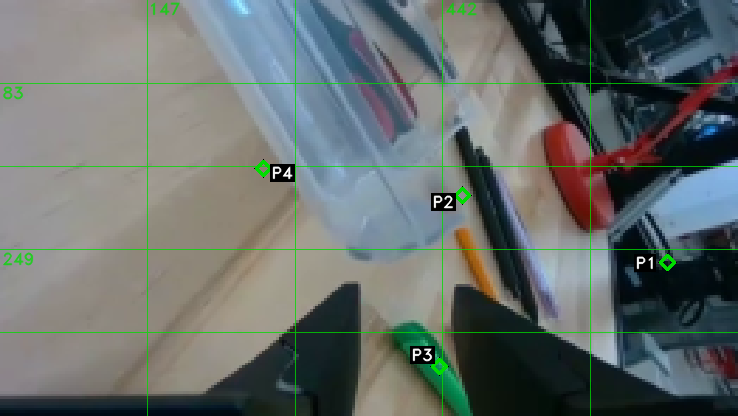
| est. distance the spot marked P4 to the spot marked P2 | 17.7 centimeters |
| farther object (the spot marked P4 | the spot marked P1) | the spot marked P1 |
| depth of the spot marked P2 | 32.8 centimeters |
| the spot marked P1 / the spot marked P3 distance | 82.9 centimeters |
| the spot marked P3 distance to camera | 21.8 centimeters |
